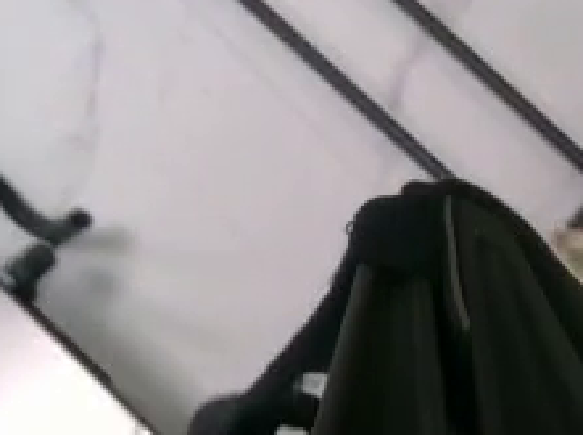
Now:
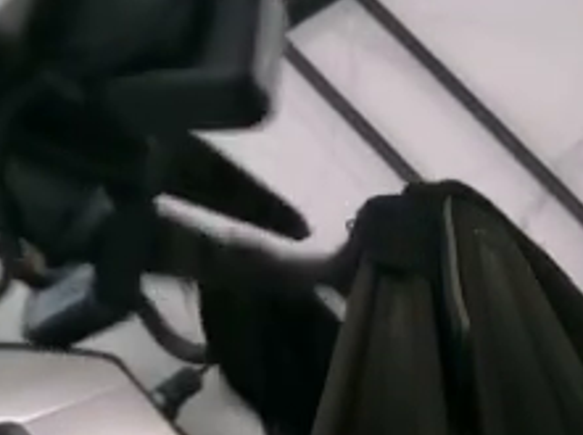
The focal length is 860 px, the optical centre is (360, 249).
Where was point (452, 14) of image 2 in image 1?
out of view
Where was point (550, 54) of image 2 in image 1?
out of view
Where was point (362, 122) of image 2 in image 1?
out of view
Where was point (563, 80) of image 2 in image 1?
out of view
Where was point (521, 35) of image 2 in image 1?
out of view
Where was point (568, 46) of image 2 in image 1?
out of view
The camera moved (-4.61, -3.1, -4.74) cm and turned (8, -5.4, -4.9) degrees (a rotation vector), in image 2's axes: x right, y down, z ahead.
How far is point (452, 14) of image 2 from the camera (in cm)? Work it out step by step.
Same point in image 1: out of view, so can't triangulate
Depth ~ 121.9 cm
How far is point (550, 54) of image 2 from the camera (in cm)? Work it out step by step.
Same point in image 1: out of view, so can't triangulate
Depth ~ 121.3 cm
